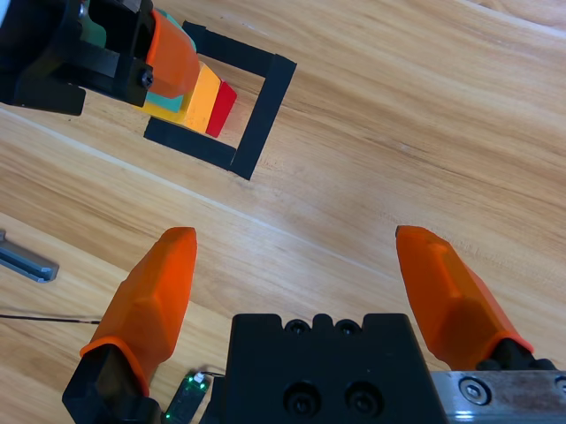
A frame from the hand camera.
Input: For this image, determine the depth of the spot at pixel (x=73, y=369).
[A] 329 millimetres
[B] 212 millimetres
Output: A
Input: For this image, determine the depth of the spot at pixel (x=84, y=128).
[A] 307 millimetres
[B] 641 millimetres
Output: A
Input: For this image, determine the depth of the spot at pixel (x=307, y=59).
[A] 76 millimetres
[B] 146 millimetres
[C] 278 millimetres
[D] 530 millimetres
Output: C
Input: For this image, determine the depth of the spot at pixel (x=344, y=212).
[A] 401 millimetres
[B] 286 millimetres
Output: B
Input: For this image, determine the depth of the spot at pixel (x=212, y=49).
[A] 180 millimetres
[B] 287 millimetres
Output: B
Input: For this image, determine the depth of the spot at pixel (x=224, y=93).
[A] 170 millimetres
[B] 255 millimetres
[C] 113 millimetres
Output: B
